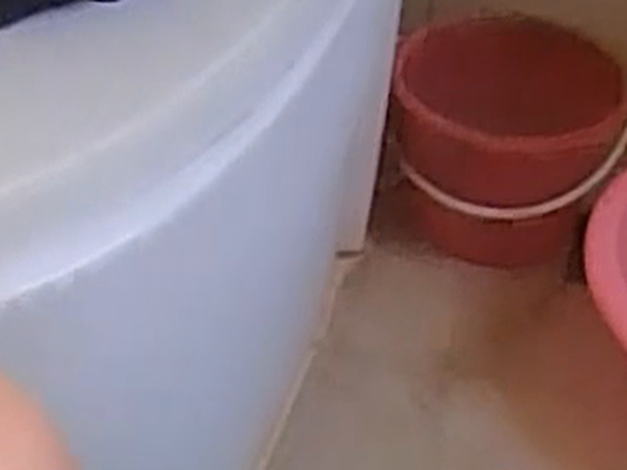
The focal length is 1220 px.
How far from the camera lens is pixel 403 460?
948mm

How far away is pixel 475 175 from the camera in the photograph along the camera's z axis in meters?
1.038

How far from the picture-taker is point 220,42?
0.567 metres

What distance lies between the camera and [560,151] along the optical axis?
1003 mm

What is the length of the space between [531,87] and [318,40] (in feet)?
1.410

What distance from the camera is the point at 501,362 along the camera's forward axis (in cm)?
101.5

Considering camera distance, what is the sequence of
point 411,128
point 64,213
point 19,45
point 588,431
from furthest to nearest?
1. point 411,128
2. point 588,431
3. point 19,45
4. point 64,213

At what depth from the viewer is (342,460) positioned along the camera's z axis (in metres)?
0.961

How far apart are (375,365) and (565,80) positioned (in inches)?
11.47

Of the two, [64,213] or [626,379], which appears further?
[626,379]

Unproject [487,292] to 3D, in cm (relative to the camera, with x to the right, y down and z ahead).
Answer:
(15.7, 5.2, 108.7)

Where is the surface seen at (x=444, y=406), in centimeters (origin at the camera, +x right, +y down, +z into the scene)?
(10.8, 14.1, 98.9)

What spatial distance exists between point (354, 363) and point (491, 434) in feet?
0.464

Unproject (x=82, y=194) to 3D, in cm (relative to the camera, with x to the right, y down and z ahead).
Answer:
(-9.2, -1.6, 49.8)

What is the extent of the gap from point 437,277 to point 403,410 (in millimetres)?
167

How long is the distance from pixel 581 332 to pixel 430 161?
0.195 metres

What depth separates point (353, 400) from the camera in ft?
3.296

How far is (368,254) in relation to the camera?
1.130 m

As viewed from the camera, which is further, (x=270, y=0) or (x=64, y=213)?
(x=270, y=0)

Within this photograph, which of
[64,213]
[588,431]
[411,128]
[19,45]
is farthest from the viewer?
[411,128]

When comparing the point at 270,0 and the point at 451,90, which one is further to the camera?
the point at 451,90

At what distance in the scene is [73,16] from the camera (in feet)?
1.870

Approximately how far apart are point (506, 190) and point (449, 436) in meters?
0.223
